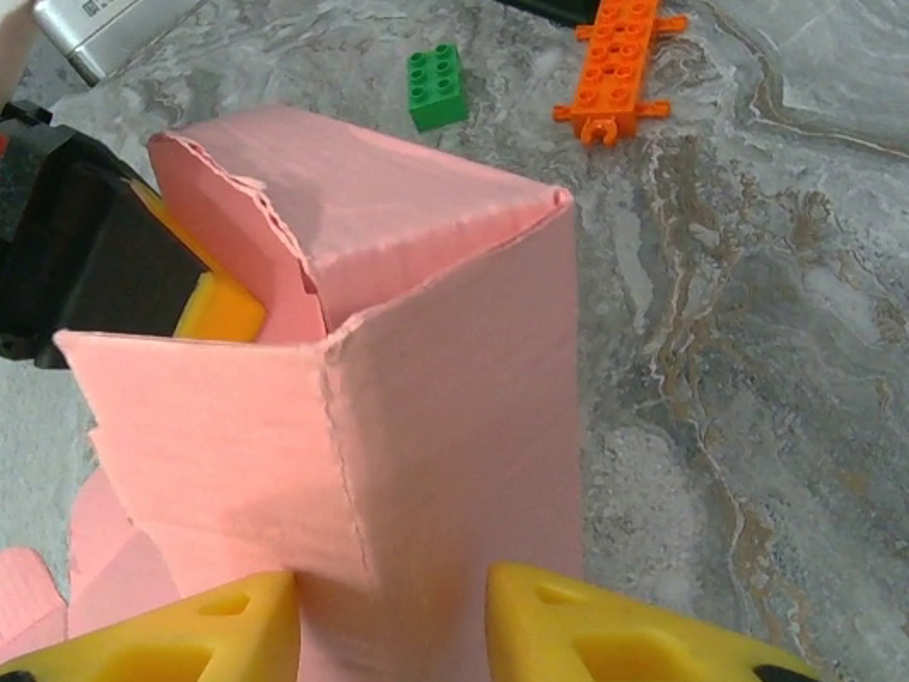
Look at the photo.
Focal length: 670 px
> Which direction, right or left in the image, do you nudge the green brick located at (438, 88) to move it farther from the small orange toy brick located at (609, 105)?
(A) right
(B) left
(B) left
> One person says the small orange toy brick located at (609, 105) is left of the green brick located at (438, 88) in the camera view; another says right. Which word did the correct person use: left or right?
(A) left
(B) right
(B) right
